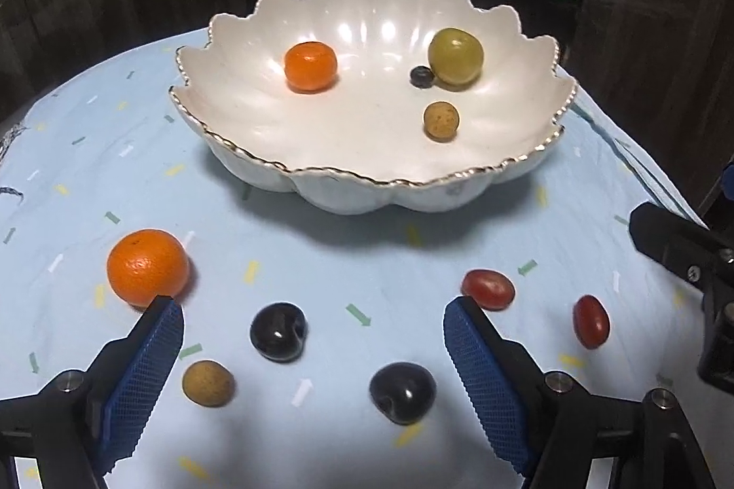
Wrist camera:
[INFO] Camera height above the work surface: 19.1 cm
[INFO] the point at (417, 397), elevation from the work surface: 2.1 cm
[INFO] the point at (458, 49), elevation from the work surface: 4.7 cm
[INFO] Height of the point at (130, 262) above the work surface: 3.2 cm
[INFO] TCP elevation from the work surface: 7.1 cm
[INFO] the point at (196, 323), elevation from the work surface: 0.0 cm
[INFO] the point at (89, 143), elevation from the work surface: 0.0 cm
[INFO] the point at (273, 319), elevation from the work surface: 2.0 cm
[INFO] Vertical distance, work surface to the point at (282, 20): 4.4 cm
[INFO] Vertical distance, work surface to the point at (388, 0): 5.2 cm
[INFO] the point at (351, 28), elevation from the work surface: 2.9 cm
